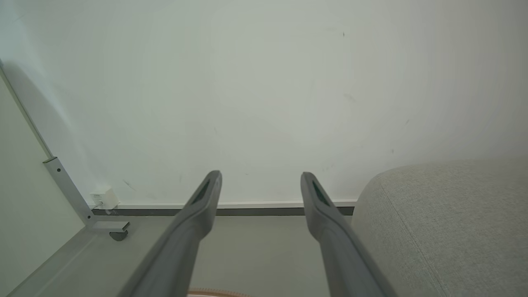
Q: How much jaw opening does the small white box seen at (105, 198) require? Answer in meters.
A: 0.096 m
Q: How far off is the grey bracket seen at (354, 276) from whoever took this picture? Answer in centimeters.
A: 5.9 cm
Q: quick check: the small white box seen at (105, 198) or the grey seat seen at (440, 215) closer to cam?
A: the grey seat
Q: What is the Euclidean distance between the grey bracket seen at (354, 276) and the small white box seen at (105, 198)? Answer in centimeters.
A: 110.1 cm
